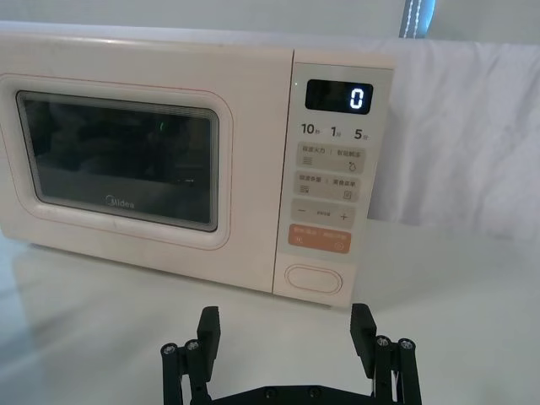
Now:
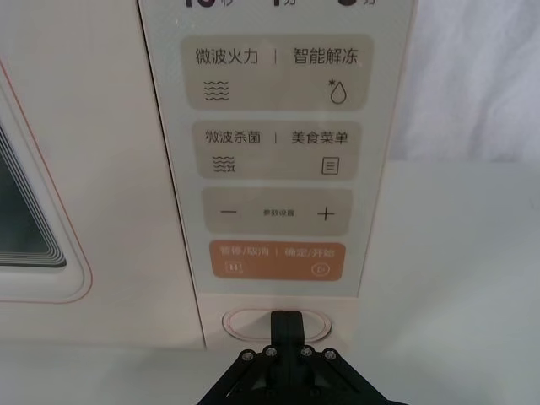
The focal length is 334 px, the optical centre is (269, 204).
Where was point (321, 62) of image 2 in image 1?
[347, 155]
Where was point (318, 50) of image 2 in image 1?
[346, 151]
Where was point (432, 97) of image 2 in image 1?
[436, 182]
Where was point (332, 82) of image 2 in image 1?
[350, 162]
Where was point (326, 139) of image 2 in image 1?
[346, 184]
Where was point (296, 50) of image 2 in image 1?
[338, 150]
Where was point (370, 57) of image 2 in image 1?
[365, 156]
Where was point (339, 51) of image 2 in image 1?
[353, 152]
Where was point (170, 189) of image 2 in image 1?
[279, 197]
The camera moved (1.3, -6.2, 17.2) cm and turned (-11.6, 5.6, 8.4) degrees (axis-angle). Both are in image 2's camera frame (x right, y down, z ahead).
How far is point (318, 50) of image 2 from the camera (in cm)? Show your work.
Same point in image 1: (346, 151)
Lens distortion: small
Without the rotation = (346, 151) rotated by (11.6, -5.6, -8.4) degrees = (302, 71)
Shift in y = 71 − 50 = 21 px
Pixels from centre = 71 − 204 = -133 px
Depth = (focal length × move down − pixels from centre × move ahead) ÷ shift = (334 × (-6.2) − (-133) × 17.2) ÷ 21 = (-2070.8 − (-2287.6)) ÷ 21 = 216.8 ÷ 21 = 10.3 cm
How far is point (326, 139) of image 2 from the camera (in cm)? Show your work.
Same point in image 1: (346, 184)
Lens distortion: small
Without the rotation = (346, 184) rotated by (11.6, -5.6, -8.4) degrees = (306, 106)
Shift in y = 106 − 139 = -33 px
Pixels from centre = 106 − 204 = -98 px
Depth = (focal length × move down − pixels from centre × move ahead) ÷ shift = (334 × (-6.2) − (-98) × 17.2) ÷ (-33) = (-2070.8 − (-1685.6)) ÷ (-33) = -385.2 ÷ (-33) = 11.7 cm
